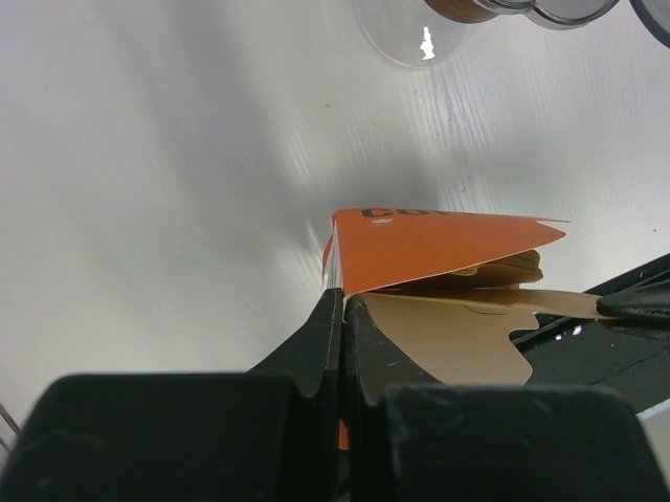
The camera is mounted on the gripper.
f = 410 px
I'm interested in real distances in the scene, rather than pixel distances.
(1) Between the point at (x=252, y=170) and the point at (x=125, y=368), how far is it? A rough figure will do.
Solution: 172 millimetres
(2) What's the straight distance from the point at (x=143, y=152) over to the point at (x=552, y=356)? A rough figure will do.
Solution: 365 millimetres
(3) The point at (x=552, y=356) and the point at (x=252, y=170): which is further from the camera?
Solution: The point at (x=552, y=356)
(4) For this image, is the camera closer to the point at (x=182, y=67) or not, when compared with the point at (x=364, y=253)?
Solution: No
(5) What depth would a depth sensor at the camera report for the point at (x=468, y=112)? A rough figure will do.
Solution: 295 millimetres
(6) I'd like the distance from the camera to the point at (x=125, y=368). A rough figure will do.
Solution: 297 millimetres
(7) Estimate how far the point at (x=468, y=112) lies from the point at (x=182, y=67) in the physical scene. A rough figure will do.
Solution: 197 millimetres
